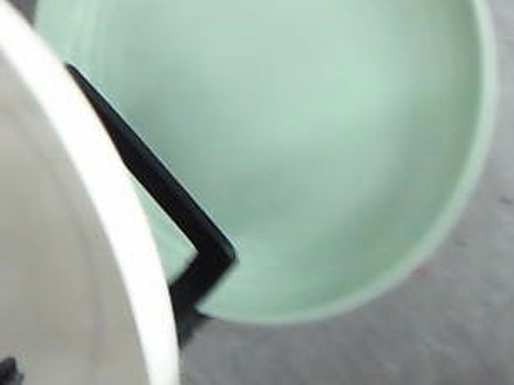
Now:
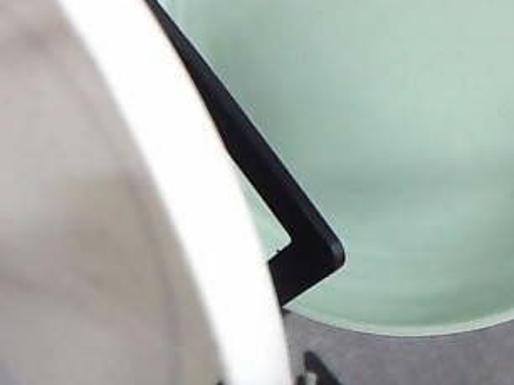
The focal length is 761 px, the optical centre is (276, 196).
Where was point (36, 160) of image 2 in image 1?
out of view
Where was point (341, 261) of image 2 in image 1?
[233, 260]
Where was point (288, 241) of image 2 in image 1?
[195, 254]
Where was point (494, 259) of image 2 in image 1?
[357, 254]
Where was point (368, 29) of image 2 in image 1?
[248, 86]
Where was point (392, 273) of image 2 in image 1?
[282, 274]
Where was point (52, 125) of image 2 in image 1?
[5, 148]
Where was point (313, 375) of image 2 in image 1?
on the gripper
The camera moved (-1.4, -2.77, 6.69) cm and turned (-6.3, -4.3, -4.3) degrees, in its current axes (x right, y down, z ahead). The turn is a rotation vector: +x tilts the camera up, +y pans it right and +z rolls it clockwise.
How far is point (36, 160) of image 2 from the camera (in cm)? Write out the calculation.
Same point in image 1: out of view, so can't triangulate
Depth by eye ≈ 15.0 cm
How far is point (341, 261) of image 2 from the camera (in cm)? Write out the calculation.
Same point in image 1: (233, 260)
Lens distortion: small
Corrected for the turn = (233, 260) rotated by (6.3, 4.3, 4.3) degrees = (289, 175)
Parallax in y = 175 - 261 = -86 px
Pixels from centre = 175 - 196 = -21 px
Depth = (focal length * move down - pixels from centre * move ahead) / parallax = (761 * (-2.77) - (-21) * 6.69) / (-86) = (-2107.97 - (-140.49)) / (-86) = -1967.48 / (-86) = 22.9 cm
